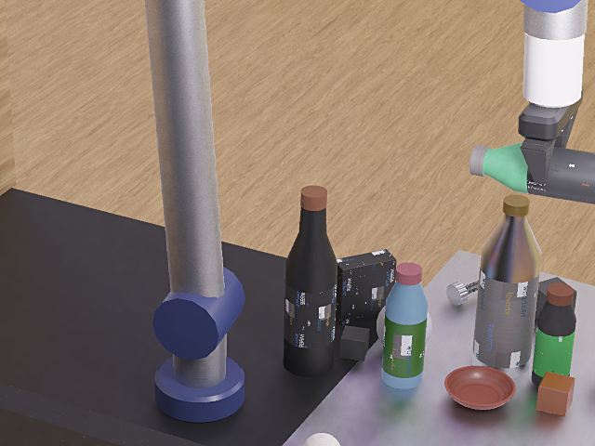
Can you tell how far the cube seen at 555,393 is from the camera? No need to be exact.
1.9 meters
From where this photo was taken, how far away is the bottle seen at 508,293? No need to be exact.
1.9 meters
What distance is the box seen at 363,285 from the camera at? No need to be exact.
2.1 meters
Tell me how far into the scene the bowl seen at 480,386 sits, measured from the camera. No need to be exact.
2.0 meters
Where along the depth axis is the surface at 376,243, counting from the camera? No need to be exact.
4.2 meters
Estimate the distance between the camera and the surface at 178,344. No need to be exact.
1.9 meters
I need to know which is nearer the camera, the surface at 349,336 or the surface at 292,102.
the surface at 349,336
